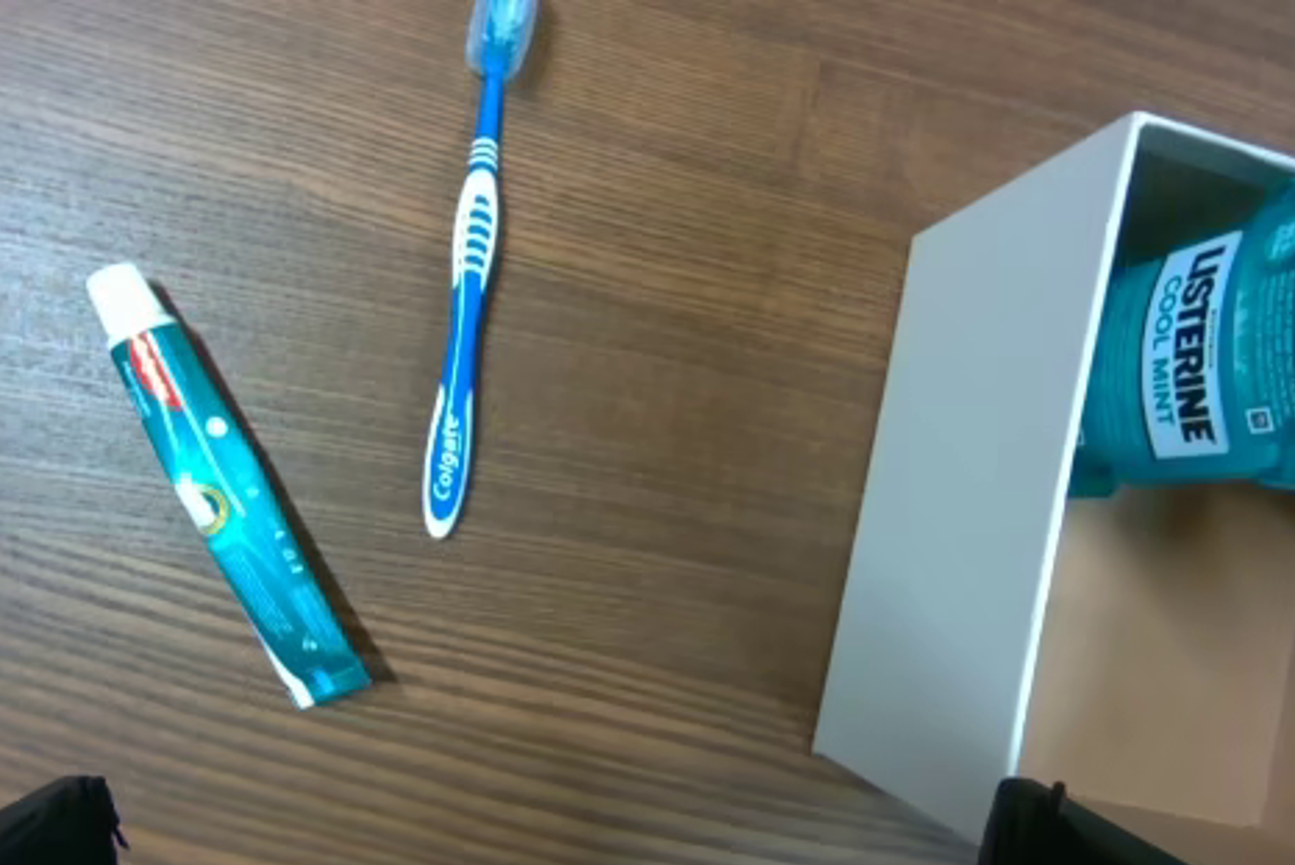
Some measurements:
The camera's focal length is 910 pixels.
How wide should I open the fingers to get around the teal toothpaste tube in cm?
=> 2.4
Estimate how far the teal toothpaste tube near column 209, row 460 lies from the blue-and-white toothbrush near column 476, row 237 in the physical scene. Answer in cm.
=> 10.6
What length does the teal toothpaste tube have in cm?
=> 14.3
Along the viewing direction, how far away is the blue-and-white toothbrush in cm?
=> 28.3
From the camera, how far is the teal toothpaste tube in cm?
=> 26.4
